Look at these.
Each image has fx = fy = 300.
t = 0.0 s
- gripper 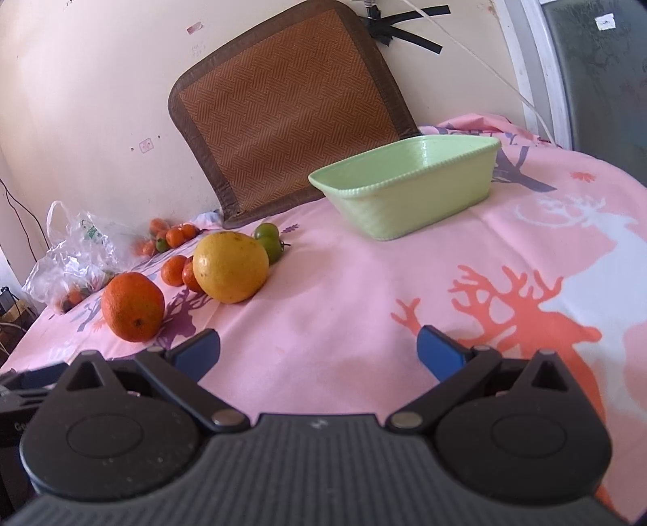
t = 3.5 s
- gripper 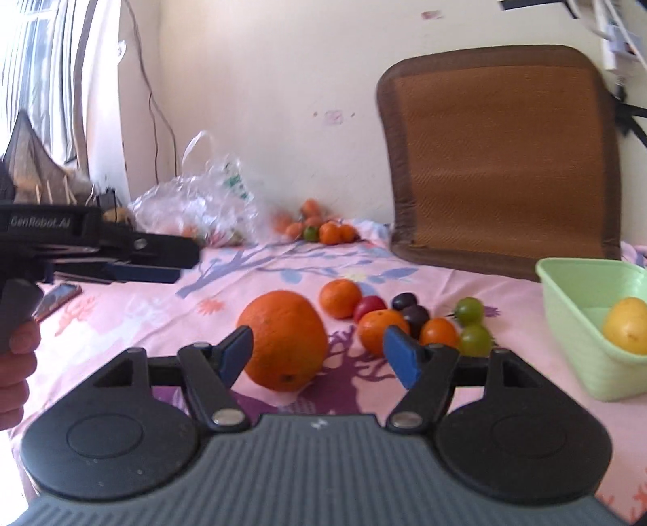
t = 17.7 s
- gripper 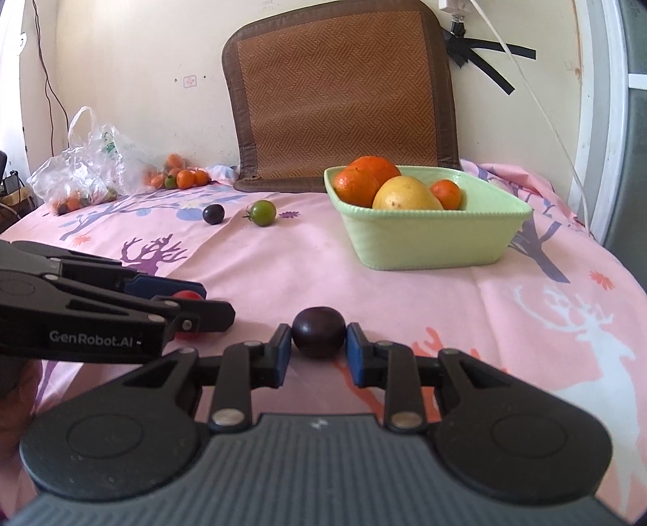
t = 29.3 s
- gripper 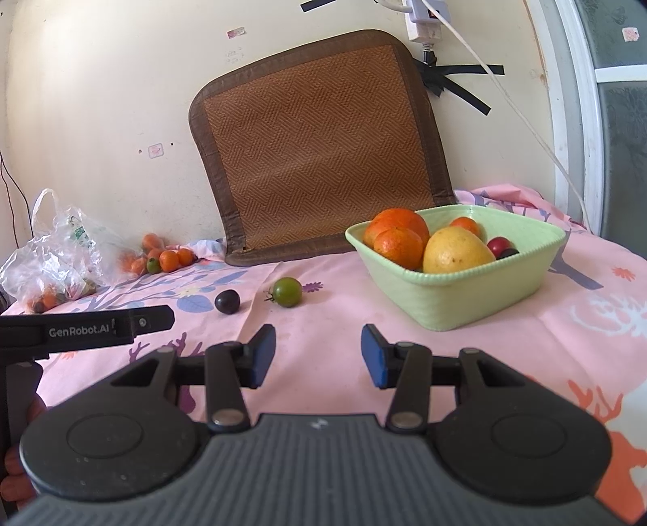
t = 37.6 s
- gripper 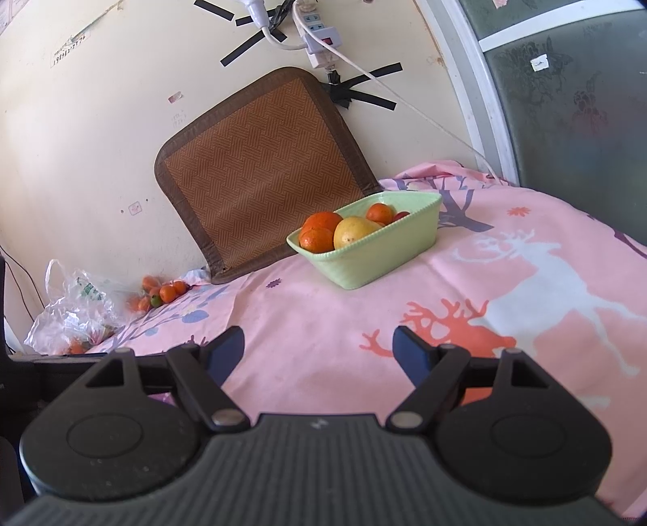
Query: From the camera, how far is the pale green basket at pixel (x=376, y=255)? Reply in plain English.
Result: I'd say 30.6 centimeters.
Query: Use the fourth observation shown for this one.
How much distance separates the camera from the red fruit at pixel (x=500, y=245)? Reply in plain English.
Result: Roughly 25.7 centimeters from the viewpoint.
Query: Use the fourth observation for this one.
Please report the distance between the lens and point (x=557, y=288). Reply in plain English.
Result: Maybe 20.9 centimeters.
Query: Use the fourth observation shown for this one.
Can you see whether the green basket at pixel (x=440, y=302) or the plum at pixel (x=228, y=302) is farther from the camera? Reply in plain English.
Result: My answer is the plum.
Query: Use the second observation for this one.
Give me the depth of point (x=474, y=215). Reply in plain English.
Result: Roughly 41.7 centimeters from the viewpoint.
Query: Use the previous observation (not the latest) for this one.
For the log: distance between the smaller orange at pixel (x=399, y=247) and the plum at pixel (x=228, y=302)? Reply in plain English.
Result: They're about 17.0 centimeters apart.
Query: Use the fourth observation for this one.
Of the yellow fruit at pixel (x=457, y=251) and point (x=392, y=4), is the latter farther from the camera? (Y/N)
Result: Y
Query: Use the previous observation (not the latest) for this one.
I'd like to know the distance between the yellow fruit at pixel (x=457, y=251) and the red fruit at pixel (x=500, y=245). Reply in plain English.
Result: I'd say 10.0 centimeters.
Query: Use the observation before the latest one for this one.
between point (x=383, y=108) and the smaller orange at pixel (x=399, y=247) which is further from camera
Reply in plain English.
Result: It would be point (x=383, y=108).
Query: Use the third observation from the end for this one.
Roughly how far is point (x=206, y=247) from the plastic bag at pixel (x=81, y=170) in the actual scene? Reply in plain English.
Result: Close to 49.4 centimeters.
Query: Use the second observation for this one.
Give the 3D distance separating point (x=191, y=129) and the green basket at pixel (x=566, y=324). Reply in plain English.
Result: That's roughly 86.0 centimeters.
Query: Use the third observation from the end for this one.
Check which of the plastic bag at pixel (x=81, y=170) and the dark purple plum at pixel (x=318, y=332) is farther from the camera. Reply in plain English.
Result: The plastic bag.
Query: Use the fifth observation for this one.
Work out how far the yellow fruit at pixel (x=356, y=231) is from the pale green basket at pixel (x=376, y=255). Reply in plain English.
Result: It's about 3.2 centimeters.
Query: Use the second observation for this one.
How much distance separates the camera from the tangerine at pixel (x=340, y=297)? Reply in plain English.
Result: Approximately 27.3 centimeters.
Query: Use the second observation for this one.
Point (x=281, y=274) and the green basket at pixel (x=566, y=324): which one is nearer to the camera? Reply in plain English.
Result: The green basket at pixel (x=566, y=324) is closer.
